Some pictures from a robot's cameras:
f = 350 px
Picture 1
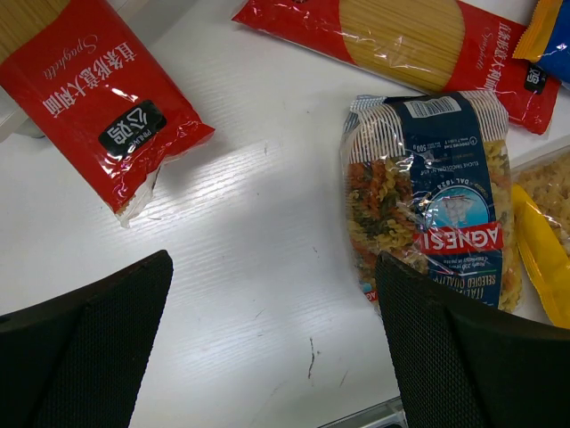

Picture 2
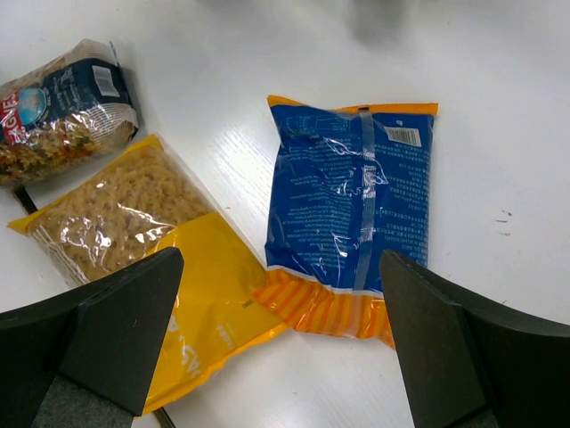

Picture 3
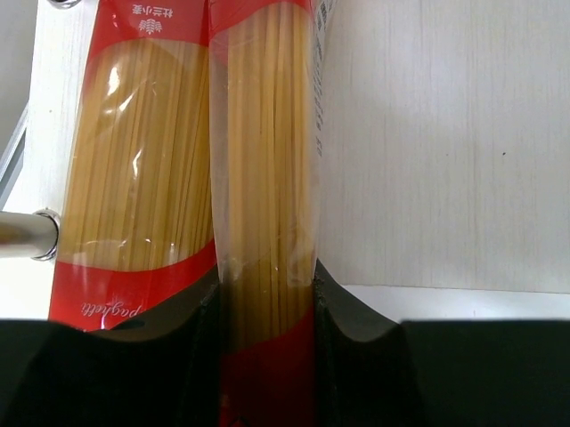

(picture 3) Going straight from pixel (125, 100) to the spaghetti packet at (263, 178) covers 4.3 inches.
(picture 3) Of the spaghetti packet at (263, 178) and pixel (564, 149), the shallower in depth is the spaghetti packet at (263, 178).
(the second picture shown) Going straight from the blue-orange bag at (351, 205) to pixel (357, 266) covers 2.2 inches.
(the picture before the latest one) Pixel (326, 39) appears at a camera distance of 17.0 inches.
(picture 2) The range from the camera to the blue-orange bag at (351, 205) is 12.9 inches.
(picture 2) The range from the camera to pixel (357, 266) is 12.4 inches.
